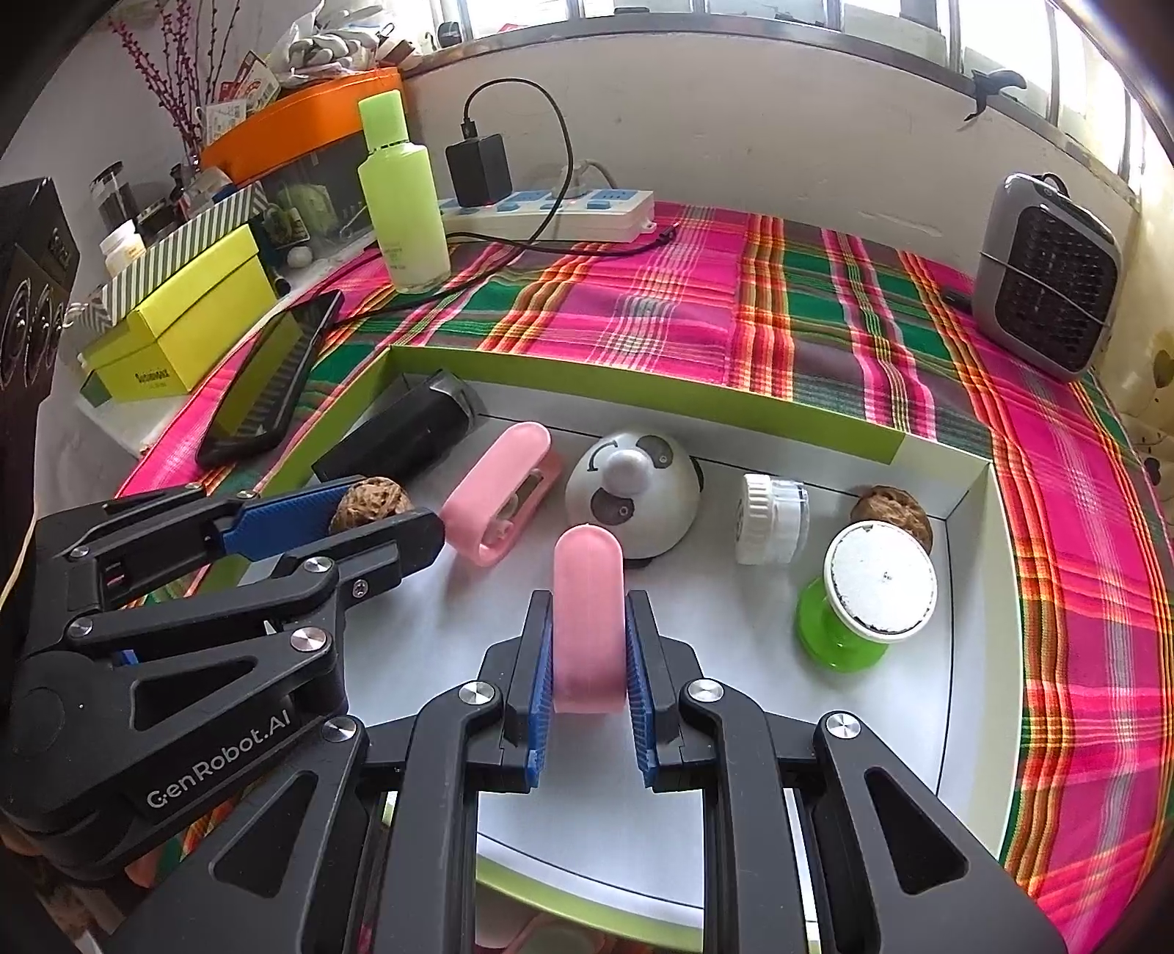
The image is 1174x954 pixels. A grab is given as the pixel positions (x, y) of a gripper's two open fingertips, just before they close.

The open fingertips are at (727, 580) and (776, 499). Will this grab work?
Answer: Yes

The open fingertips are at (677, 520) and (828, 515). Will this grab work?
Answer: Yes

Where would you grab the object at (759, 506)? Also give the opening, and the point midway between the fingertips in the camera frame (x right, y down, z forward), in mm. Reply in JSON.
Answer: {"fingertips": [[735, 489], [737, 597]], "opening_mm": 40, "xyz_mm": [48, 15, 134]}

